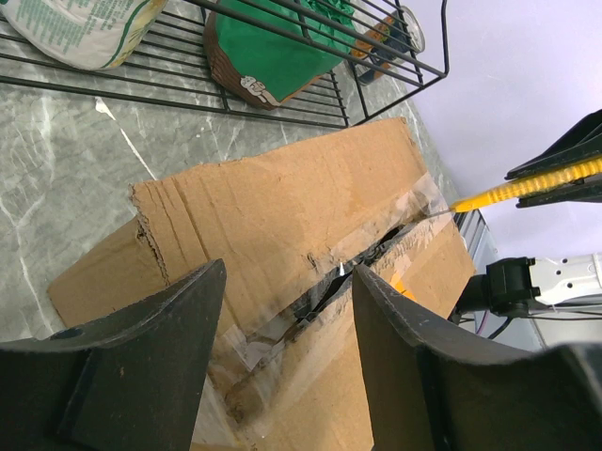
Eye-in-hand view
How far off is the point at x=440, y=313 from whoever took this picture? 10.3 inches.
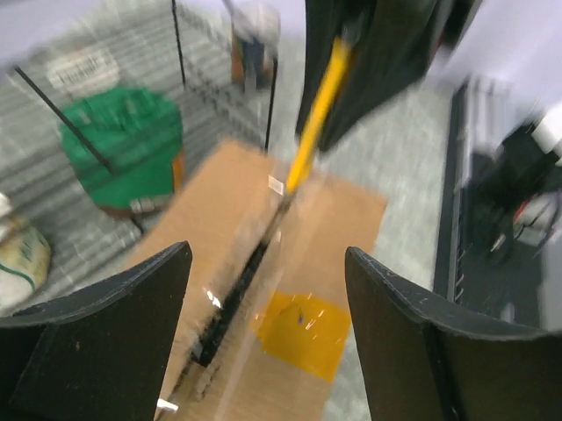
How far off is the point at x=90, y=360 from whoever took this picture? 2.9 inches.
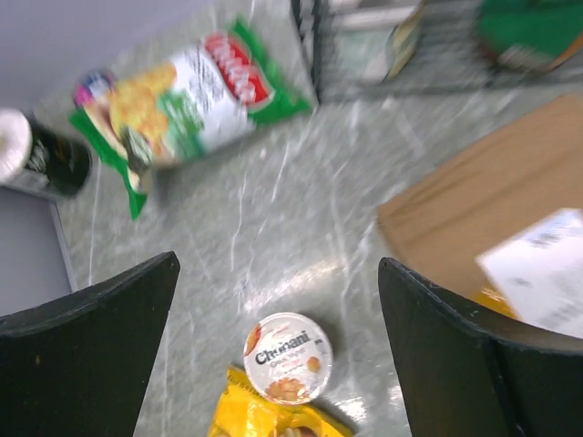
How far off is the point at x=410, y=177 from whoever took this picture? 17.2 inches.
